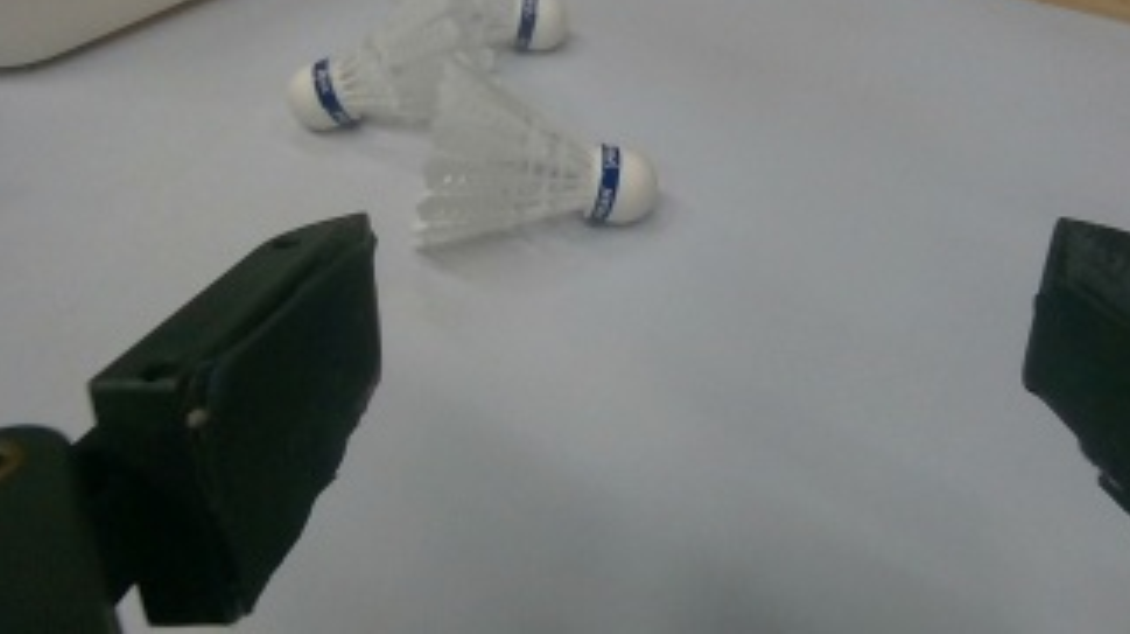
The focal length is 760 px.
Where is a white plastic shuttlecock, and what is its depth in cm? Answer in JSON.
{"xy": [376, 82], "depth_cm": 28.2}
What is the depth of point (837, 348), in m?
0.235
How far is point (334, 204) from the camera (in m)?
0.273
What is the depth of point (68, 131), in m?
0.299
